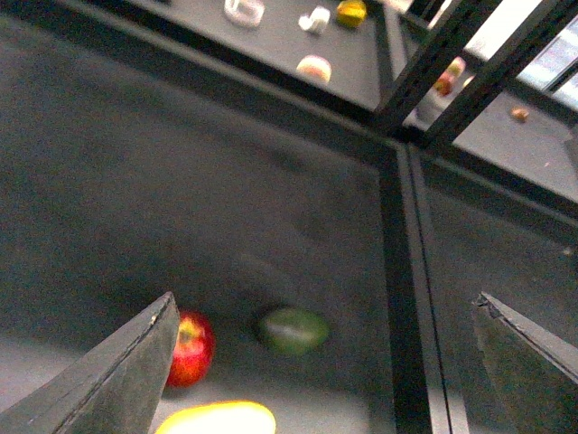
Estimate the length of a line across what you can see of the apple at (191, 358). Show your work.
True size ~ 7.3 cm
Opposite edges: (186, 387), (200, 313)
Size in pixels = sqrt((200 - 186)**2 + (387 - 313)**2) = 75 px
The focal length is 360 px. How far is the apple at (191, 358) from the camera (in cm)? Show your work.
Depth = focal length * true size / size in pixels = 360 * 7.3 / 75 = 35.0 cm
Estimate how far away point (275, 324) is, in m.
0.429
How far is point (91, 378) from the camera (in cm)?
7.0
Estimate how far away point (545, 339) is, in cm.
7.6
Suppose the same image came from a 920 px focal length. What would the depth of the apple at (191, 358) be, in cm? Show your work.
Depth = focal length * true size / size in pixels = 920 * 7.3 / 75 = 89.5 cm
